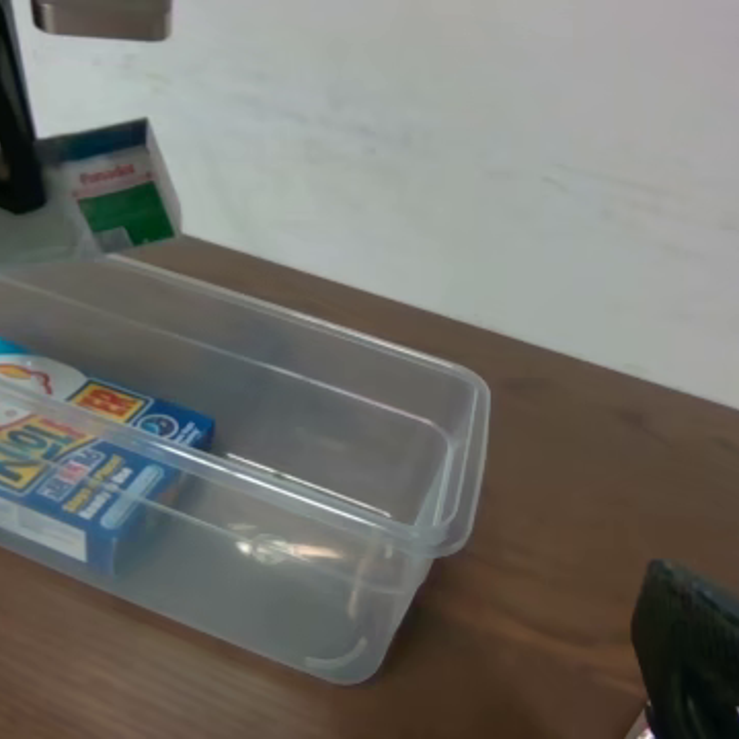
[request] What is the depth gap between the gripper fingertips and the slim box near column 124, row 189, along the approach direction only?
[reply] Something like 19.8 centimeters.
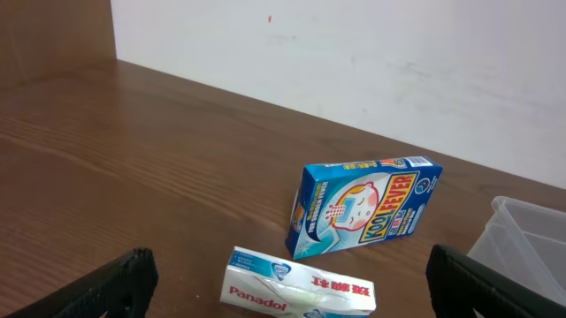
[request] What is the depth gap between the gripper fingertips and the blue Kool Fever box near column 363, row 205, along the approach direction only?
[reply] Something like 17.6 centimeters.
